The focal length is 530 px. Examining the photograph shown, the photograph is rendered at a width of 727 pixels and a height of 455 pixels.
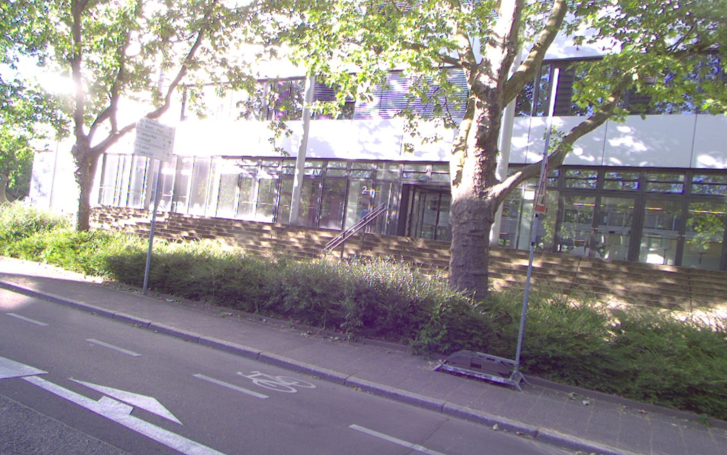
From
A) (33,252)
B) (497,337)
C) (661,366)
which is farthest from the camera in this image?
(33,252)

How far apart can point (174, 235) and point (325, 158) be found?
784 centimetres

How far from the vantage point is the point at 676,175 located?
22.7m

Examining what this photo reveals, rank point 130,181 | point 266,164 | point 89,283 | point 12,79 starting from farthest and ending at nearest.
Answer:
point 130,181 → point 266,164 → point 12,79 → point 89,283

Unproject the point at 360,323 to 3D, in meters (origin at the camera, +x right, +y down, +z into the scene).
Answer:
(-0.06, 1.51, 8.71)

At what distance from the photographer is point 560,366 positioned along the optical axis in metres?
7.68

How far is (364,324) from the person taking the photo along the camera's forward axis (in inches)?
353

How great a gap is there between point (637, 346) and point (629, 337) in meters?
0.16

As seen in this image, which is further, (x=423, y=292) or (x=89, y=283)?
(x=89, y=283)

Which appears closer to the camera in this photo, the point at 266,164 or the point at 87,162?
the point at 87,162

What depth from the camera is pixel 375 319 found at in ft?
29.6

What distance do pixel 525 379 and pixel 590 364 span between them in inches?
33.4

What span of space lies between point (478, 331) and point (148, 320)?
528 cm

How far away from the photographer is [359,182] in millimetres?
24709

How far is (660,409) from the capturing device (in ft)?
23.0

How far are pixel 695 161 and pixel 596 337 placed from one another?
13209mm

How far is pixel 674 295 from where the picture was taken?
537 inches

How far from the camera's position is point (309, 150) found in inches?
976

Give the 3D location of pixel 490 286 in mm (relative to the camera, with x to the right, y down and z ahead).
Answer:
(2101, 957, 9194)

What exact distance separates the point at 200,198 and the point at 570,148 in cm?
3341

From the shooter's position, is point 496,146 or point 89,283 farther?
point 89,283

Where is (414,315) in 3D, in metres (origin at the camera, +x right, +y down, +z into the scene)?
(0.84, 1.44, 9.16)

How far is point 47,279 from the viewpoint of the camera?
1133 centimetres
